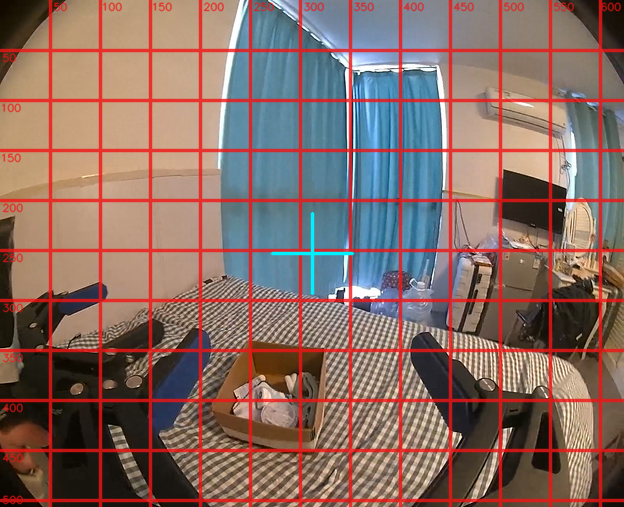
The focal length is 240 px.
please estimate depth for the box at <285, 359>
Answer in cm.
52.0

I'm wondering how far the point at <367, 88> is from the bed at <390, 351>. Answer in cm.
244.2

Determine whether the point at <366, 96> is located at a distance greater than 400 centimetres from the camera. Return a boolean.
False

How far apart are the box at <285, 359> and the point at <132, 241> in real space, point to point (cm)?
62.8

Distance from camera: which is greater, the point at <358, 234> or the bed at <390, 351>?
point at <358, 234>

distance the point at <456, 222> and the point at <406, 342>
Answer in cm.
169.7

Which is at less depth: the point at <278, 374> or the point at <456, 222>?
point at <278, 374>

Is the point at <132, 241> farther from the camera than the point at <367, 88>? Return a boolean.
False

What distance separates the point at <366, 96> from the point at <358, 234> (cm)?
145.2

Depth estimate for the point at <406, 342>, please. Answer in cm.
61.7

